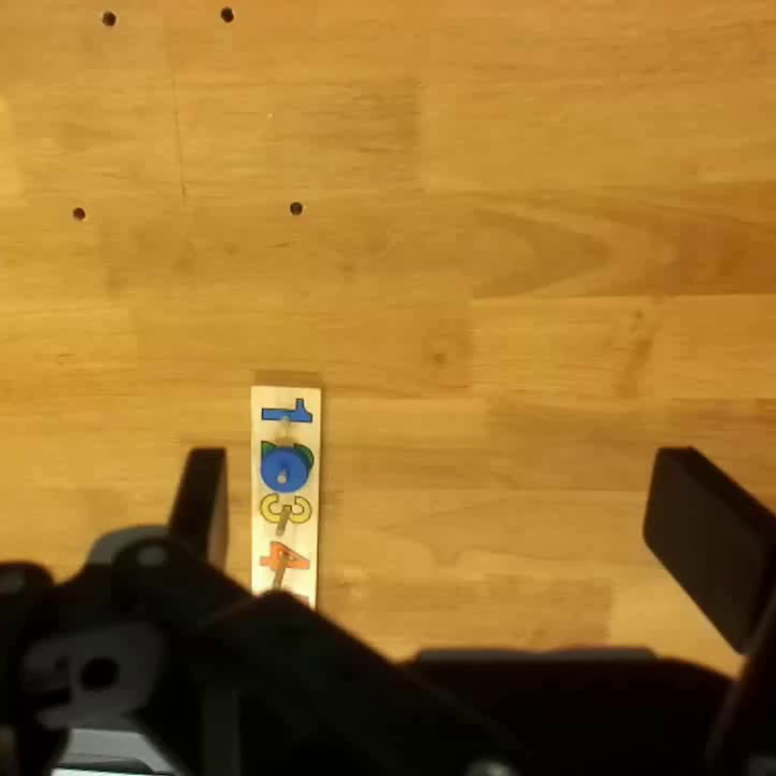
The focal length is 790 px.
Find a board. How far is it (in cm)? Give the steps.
Location: (283, 502)
Endpoints: (251, 496), (319, 496)
Apparent size = 319 - 251 = 68 px
True size ~ 5.5 cm
Depth = focal length * true size / apparent size = 790 * 5.5 / 68 = 63.9 cm
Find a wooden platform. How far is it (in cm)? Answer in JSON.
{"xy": [633, 246], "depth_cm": 53.8}
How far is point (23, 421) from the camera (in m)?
0.651
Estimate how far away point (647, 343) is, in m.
0.560
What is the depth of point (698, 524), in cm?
14.3
